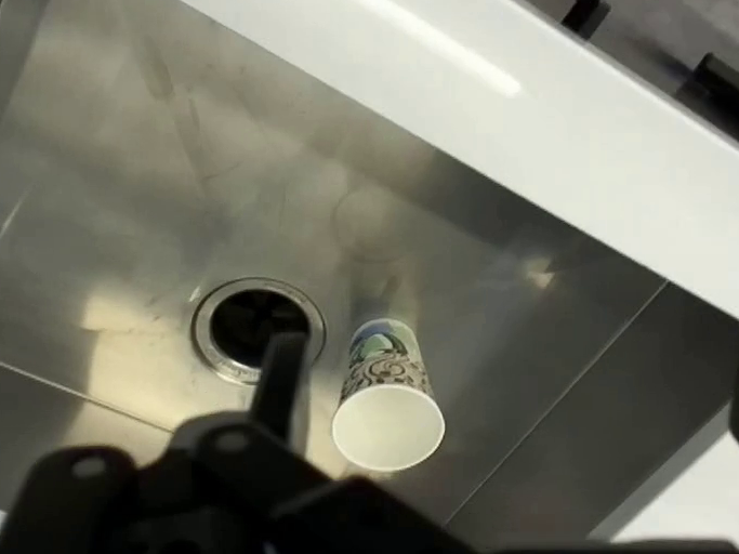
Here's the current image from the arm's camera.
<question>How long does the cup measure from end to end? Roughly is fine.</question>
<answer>12 cm</answer>
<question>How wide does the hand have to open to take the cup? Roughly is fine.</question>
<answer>8 cm</answer>
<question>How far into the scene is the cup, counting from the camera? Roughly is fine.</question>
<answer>66 cm</answer>
